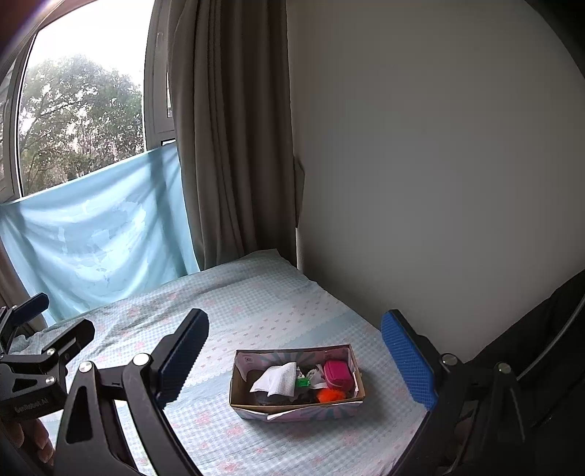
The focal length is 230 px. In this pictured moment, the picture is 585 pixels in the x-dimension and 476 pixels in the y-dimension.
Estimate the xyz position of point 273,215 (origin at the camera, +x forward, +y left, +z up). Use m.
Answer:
(1.149, 0.097, 0.178)

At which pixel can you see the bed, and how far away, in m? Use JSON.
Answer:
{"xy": [256, 311], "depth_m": 0.785}

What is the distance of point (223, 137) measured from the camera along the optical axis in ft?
2.734

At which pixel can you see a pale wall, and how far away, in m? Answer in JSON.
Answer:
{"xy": [421, 182], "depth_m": 0.537}

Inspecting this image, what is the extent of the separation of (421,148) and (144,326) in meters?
1.099

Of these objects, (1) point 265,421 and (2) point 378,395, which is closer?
(1) point 265,421

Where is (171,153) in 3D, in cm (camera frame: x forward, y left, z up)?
(89.8, 58.4, 46.4)

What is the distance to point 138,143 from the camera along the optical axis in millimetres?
800

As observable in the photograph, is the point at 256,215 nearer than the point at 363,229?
No

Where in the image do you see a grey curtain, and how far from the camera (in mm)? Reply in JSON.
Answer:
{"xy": [226, 146], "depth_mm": 863}

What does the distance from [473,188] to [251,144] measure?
90.0cm

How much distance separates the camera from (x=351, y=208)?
80.7cm

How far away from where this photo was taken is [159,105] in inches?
30.13

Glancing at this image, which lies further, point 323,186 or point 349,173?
point 323,186

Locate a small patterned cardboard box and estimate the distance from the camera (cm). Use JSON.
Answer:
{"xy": [256, 364], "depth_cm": 55.4}

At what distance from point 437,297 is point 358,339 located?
0.939 feet

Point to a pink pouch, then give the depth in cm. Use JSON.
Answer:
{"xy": [338, 374], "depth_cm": 48.3}

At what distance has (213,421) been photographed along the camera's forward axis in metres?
0.426

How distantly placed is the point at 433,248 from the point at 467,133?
34.0 centimetres

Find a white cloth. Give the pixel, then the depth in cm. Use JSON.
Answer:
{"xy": [279, 377], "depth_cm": 46.7}

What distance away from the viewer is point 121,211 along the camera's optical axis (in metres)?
0.849

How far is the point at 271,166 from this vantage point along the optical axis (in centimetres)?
101.8

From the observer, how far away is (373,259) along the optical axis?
2.567 ft
